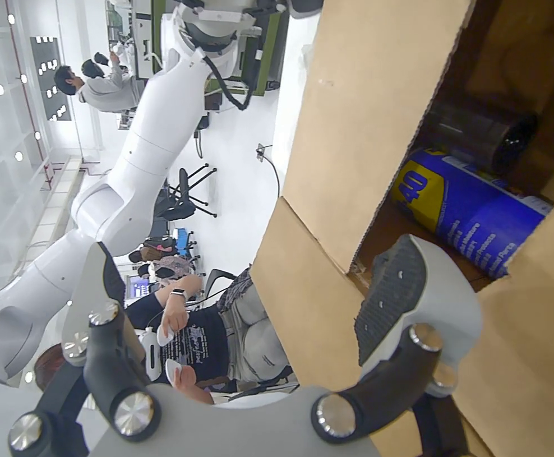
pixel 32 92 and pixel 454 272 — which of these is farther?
pixel 32 92

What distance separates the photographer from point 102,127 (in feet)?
17.209

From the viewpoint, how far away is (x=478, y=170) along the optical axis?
21.9cm

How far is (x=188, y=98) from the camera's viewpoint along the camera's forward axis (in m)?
0.346

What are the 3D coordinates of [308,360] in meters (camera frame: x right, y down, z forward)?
(0.027, 0.122, 0.245)

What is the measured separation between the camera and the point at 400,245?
9.8 cm

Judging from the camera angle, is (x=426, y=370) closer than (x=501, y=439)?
Yes

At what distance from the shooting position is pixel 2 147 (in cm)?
439.5

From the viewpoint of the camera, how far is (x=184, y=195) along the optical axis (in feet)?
10.850

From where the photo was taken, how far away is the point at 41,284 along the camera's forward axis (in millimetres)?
400

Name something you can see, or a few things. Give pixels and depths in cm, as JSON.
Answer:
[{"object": "blue can", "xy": [465, 213], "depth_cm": 21.2}, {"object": "dark cylinder", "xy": [481, 129], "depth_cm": 20.8}]

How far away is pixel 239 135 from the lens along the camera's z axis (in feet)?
8.500

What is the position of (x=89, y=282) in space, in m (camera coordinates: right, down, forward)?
(-0.069, 0.020, 0.089)

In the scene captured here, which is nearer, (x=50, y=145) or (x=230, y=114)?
(x=230, y=114)

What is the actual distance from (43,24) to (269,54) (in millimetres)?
6260

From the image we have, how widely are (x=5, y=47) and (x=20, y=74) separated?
1.762 ft

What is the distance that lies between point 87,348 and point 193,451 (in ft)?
0.151

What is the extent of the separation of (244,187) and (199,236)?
1978 millimetres
